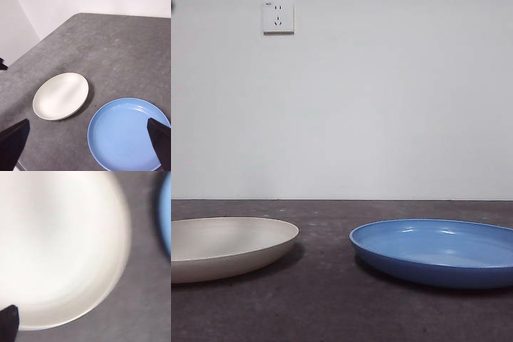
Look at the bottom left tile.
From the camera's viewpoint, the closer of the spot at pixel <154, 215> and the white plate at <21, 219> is the white plate at <21, 219>.
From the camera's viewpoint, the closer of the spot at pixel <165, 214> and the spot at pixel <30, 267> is the spot at pixel <30, 267>.
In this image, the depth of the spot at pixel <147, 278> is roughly 382 mm.
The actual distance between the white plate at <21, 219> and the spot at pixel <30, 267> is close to 49 mm.
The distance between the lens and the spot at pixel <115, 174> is 377 mm.
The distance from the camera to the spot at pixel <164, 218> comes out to 381 mm.
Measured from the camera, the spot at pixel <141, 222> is 386 mm away.
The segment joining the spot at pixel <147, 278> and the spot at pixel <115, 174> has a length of 140 mm.
